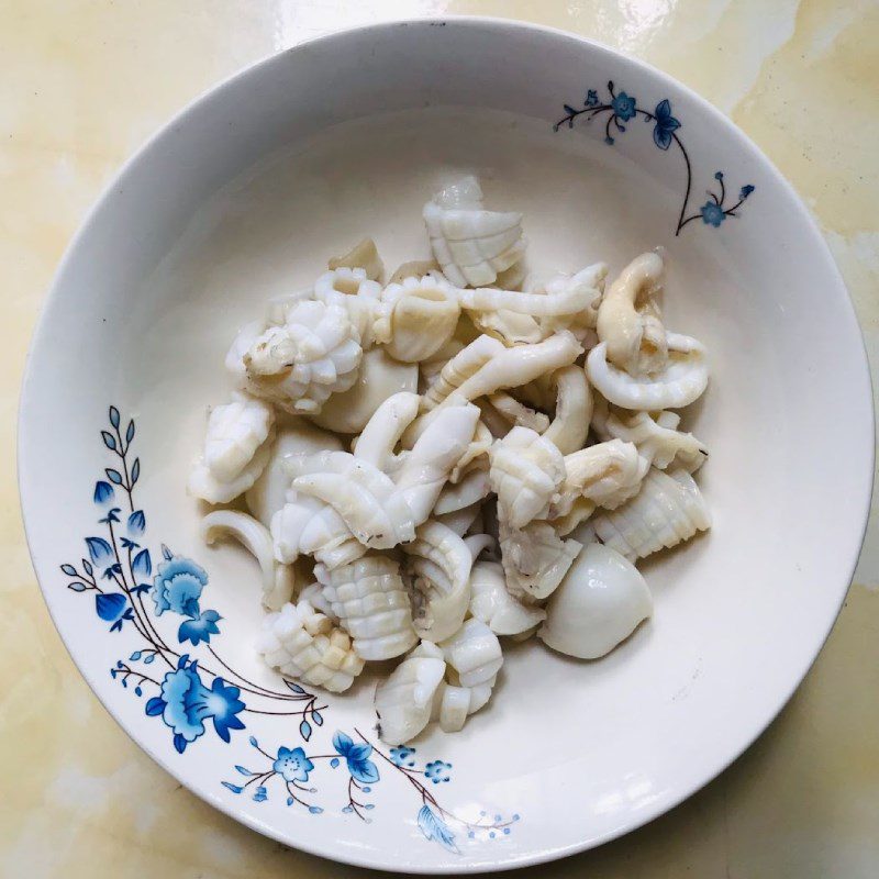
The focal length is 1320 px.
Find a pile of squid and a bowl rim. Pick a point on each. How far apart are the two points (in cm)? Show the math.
Pile of squid: at (452, 463), depth ≈ 34.2 cm
Bowl rim: at (636, 67), depth ≈ 33.5 cm
Gap in the image plane ≈ 11.1 cm
Depth gap = 34.2 - 33.5 = 0.7 cm
Straight-line distance = √(gap in the image plane² + depth gap²) = √(11.1² + 0.7²) = 11.1 cm
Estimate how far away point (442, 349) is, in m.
0.36
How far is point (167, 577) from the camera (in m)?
0.35
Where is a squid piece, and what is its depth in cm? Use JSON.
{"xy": [529, 301], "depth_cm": 35.2}
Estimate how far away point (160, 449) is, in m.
0.36
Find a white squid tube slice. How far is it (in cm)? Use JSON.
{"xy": [256, 547], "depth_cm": 35.1}
